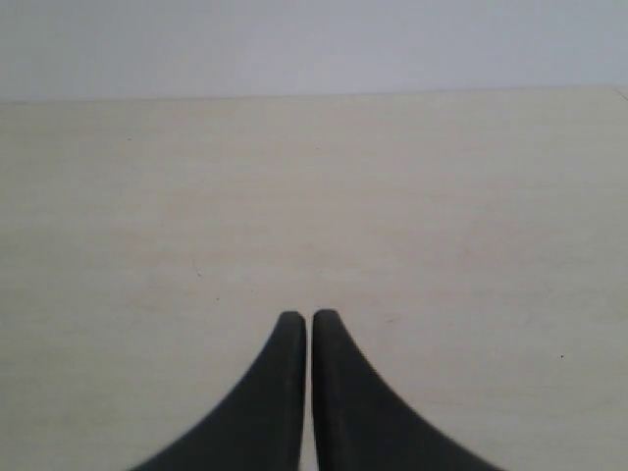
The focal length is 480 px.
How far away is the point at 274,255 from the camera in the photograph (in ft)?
1.301

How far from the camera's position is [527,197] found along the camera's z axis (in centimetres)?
45.0

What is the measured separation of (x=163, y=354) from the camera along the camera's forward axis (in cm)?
32.0

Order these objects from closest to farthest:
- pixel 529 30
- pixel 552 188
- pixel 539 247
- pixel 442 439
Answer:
pixel 442 439 → pixel 539 247 → pixel 552 188 → pixel 529 30

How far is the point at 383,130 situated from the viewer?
578mm

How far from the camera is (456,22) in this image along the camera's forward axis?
1.998ft

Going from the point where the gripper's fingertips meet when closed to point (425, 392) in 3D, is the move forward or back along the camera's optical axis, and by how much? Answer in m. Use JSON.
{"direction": "forward", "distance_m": 0.168}

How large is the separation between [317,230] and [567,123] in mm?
351

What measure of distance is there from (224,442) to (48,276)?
38.0cm

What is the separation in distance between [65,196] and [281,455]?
490 millimetres

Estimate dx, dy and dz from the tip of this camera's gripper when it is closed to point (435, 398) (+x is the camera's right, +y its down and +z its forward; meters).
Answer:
(0.072, 0.075, 0.164)

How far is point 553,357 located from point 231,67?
51.8 centimetres

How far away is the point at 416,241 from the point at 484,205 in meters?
0.086

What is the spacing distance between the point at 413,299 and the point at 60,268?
0.282 meters

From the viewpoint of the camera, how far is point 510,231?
411mm

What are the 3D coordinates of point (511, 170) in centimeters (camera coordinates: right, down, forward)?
(20.1, -4.6, 49.2)

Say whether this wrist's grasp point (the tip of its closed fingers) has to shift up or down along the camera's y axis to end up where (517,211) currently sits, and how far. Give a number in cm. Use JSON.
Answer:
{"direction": "up", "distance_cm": 3.6}

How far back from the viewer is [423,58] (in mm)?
638

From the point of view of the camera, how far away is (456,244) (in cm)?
39.9

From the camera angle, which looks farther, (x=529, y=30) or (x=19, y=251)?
(x=529, y=30)

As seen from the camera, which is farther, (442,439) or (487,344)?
(487,344)

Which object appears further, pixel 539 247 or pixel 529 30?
pixel 529 30

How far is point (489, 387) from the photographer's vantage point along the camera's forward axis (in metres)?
0.290

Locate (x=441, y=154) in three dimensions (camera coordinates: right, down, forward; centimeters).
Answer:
(13.9, -6.7, 52.4)

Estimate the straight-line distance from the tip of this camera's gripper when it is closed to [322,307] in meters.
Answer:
0.229

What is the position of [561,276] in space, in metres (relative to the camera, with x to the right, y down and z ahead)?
(0.186, 0.045, 0.365)

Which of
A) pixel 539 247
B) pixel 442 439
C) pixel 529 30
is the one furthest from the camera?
pixel 529 30
